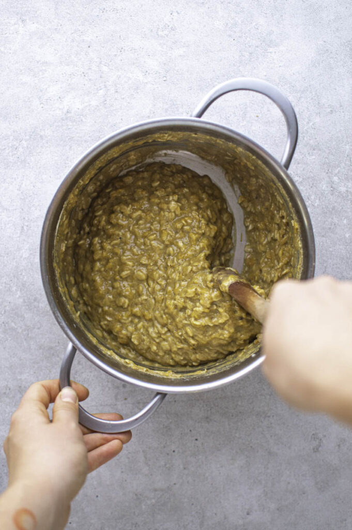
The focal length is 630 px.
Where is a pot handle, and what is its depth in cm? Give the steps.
Pixel: (99, 421)
Edges: (60, 374), (139, 424)
Apparent size = sqrt((139 - 60)^2 + (424 - 374)^2) = 93 px
Actual size ≈ 7.2 cm
Distance = focal length * actual size / apparent size = 630 * 7.2 / 93 = 48.8 cm
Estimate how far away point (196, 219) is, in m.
0.529
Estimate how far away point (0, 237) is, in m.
0.548
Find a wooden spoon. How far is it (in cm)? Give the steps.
Pixel: (241, 292)
Edges: (215, 267), (265, 315)
Apparent size = sqrt((265 - 215)^2 + (315 - 267)^2) = 69 px
Actual size ≈ 5.3 cm
Distance = focal length * actual size / apparent size = 630 * 5.3 / 69 = 48.4 cm
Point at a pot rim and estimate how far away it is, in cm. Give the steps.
Pixel: (99, 152)
Edges: (105, 371), (217, 125)
Apparent size = sqrt((217 - 105)^2 + (371 - 125)^2) = 270 px
Actual size ≈ 20.0 cm
Distance = focal length * actual size / apparent size = 630 * 20.0 / 270 = 46.7 cm
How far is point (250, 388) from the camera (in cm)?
55.8
